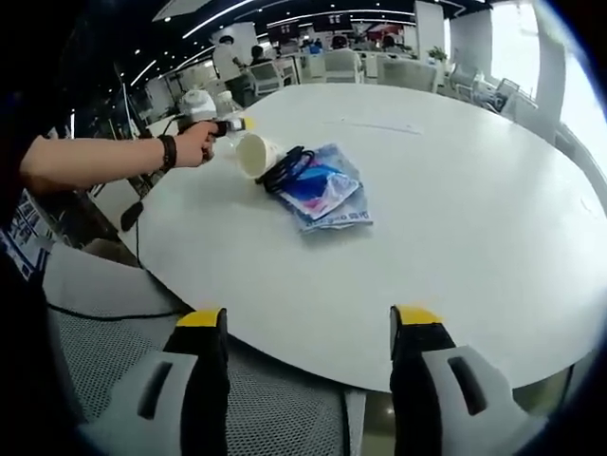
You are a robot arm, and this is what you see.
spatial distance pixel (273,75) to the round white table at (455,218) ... 299.0 cm.
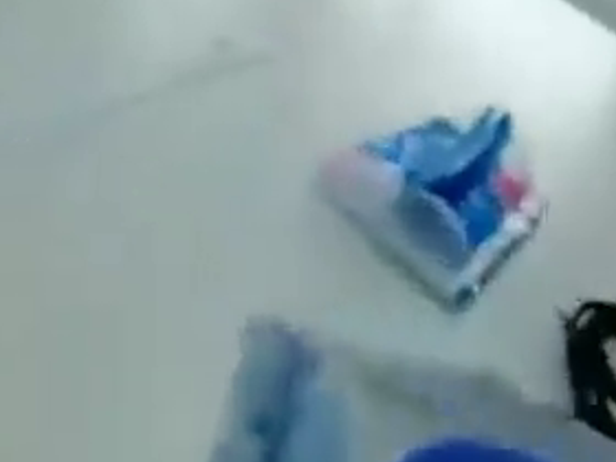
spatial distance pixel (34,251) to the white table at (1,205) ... 4.1 cm.
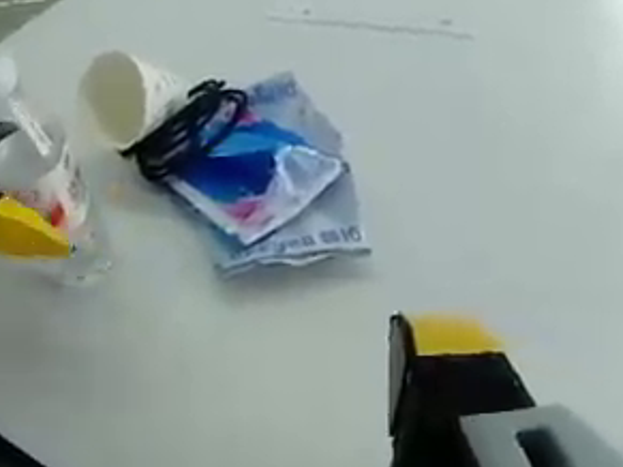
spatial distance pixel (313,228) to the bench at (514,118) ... 25.1 cm.
